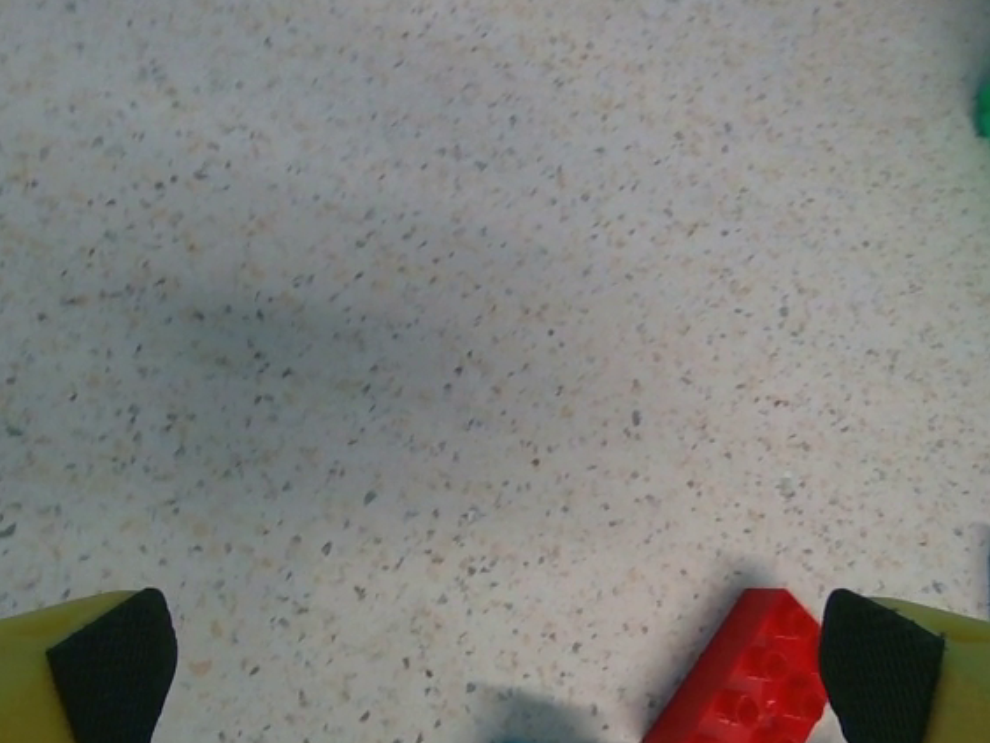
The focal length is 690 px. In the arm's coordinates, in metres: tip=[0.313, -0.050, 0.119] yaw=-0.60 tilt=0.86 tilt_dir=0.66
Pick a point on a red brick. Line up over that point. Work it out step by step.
Red brick: at (738, 696)
Spot straight below the gripper: (368, 619)
Offset right in the image ≈ 0.104 m
Offset up in the image ≈ -0.021 m
Image right, in the arm's axes = (cos(yaw), sin(yaw)) = (cos(-0.60), sin(-0.60)) = (0.825, -0.565)
Image up, in the arm's axes = (-sin(yaw), cos(yaw)) = (0.565, 0.825)
Move = offset right × image right + offset up × image up = 0.104 × (0.825, -0.565) + (-0.021) × (0.565, 0.825) = (0.074, -0.076) m
Goal = tip + move = (0.313, -0.050) + (0.074, -0.076) = (0.387, -0.126) m
Length of the move = √(0.074² + (-0.076)²) = 0.106 m
Lined up to begin with (within 0.02 m)? 0.106 ≥ 0.02, so no
